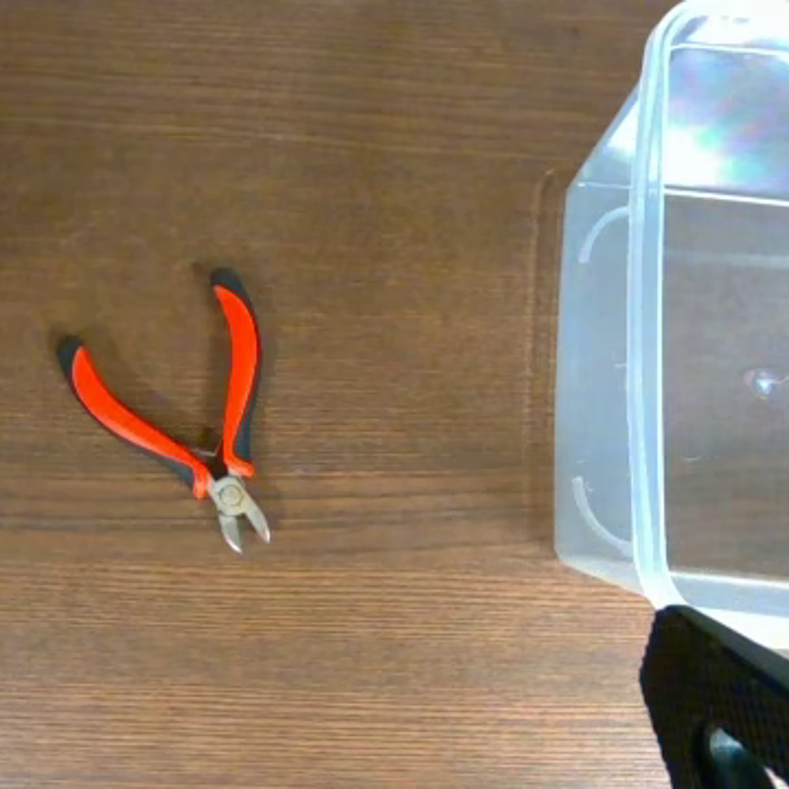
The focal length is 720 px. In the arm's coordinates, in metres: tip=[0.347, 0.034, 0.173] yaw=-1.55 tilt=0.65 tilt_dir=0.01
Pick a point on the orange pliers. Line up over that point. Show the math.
Orange pliers: pixel (215, 474)
Where the gripper would land: (305, 575)
Gap right in the picture ≈ -0.035 m
Gap up in the picture ≈ 0.038 m
Picture right, in the arm's axes = (cos(yaw), sin(yaw)) = (cos(-1.55), sin(-1.55)) = (0.021, -1.000)
Picture up, in the arm's axes = (-sin(yaw), cos(yaw)) = (1.000, 0.021)
Move = gap right * picture right + gap up * picture up = -0.035 * (0.021, -1.000) + 0.038 * (1.000, 0.021) = (0.037, 0.036) m
New position = tip + move = (0.347, 0.034) + (0.037, 0.036) = (0.384, 0.070) m
Length of the move = sqrt(0.037^2 + 0.036^2) = 0.052 m
Lined up already (within 0.02 m)? 0.052 >= 0.02, so no
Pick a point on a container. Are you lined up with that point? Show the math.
Container: pixel (785, 375)
Where the gripper would land: (305, 575)
Gap right in the picture ≈ 0.198 m
Gap up in the picture ≈ 0.083 m
Picture right, in the arm's axes = (cos(yaw), sin(yaw)) = (cos(-1.55), sin(-1.55)) = (0.021, -1.000)
Picture up, in the arm's axes = (-sin(yaw), cos(yaw)) = (1.000, 0.021)
Move = gap right * picture right + gap up * picture up = 0.198 * (0.021, -1.000) + 0.083 * (1.000, 0.021) = (0.087, -0.196) m
New position = tip + move = (0.347, 0.034) + (0.087, -0.196) = (0.434, -0.162) m
Length of the move = sqrt(0.087^2 + (-0.196)^2) = 0.214 m
Lined up (within 0.02 m)? 0.214 >= 0.02, so no
